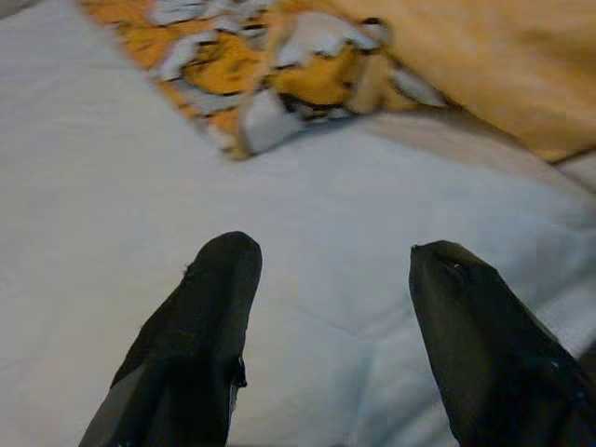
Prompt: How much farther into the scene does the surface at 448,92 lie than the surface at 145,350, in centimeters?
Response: ~26.8 cm

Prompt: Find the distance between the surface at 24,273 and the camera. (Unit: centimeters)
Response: ~33.6 cm

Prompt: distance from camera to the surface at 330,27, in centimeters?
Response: ~37.0 cm

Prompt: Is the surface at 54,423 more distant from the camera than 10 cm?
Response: Yes

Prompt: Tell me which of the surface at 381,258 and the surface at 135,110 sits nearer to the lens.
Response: The surface at 381,258

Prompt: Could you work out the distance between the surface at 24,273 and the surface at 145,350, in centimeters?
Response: ~35.1 cm

